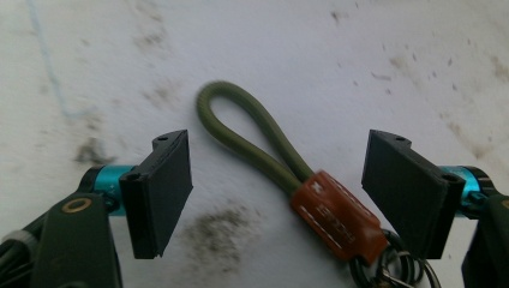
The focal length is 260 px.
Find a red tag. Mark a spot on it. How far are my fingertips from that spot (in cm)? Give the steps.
Where the fingertips would meet: pixel (278, 158), depth: about 11.2 cm
Red tag: pixel (336, 215), depth: about 10.2 cm
Forward = object depth - fingertip depth = 10.2 - 11.2 = -1.0 cm
Right of the fingertips: about 2.2 cm
Down from the fingertips: about 2.2 cm
Total distance = sqrt(forward^2 + right^2 + down^2) = sqrt((-1.0)^2 + 2.2^2 + 2.2^2) = 3.3 cm
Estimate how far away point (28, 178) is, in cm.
10.5
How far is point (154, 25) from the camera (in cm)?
14.9
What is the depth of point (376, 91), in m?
0.150
